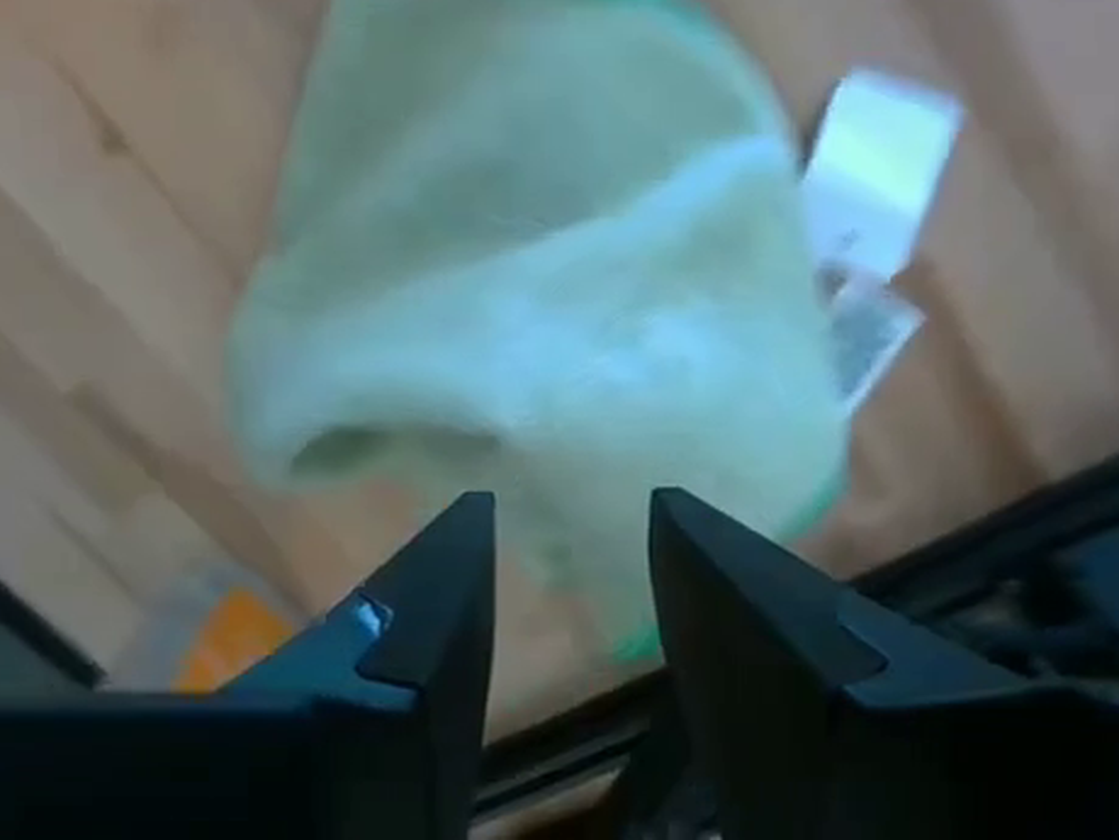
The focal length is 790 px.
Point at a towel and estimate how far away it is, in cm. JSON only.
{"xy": [546, 305], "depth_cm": 16.8}
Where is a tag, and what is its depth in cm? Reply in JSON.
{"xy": [867, 171], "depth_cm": 22.4}
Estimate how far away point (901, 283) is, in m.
0.240
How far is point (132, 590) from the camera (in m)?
0.332
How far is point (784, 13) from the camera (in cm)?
21.1
